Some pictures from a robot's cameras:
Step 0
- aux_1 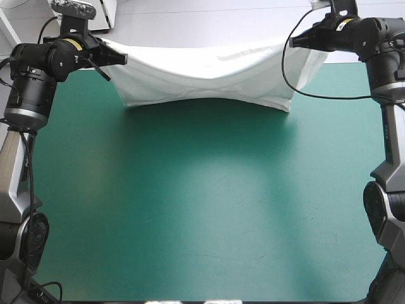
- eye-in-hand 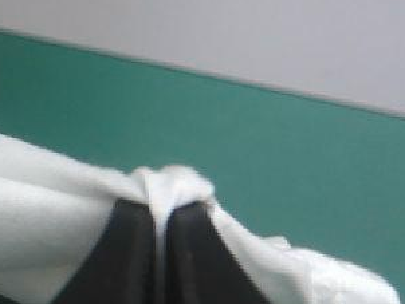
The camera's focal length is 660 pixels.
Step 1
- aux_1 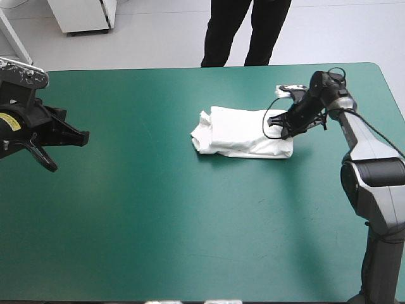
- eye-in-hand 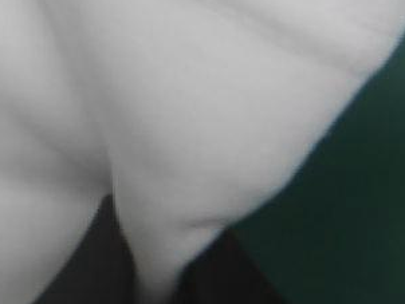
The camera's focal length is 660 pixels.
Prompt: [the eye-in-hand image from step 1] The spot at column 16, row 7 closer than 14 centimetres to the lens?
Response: Yes.

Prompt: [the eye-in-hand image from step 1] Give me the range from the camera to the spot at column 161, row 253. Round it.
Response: About 10 centimetres.

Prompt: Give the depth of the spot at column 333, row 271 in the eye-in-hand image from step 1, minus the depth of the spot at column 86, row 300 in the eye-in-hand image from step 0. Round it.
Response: 6 centimetres.

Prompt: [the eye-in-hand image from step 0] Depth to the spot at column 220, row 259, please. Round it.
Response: About 10 centimetres.

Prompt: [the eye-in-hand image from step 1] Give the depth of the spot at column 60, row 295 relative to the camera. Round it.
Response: About 9 centimetres.

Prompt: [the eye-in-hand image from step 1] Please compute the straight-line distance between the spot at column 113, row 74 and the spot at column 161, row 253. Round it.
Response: About 3 centimetres.

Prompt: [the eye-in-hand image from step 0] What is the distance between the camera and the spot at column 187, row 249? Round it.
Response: About 10 centimetres.

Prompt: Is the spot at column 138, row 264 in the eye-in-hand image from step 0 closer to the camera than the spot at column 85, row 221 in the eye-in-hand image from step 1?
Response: Yes.

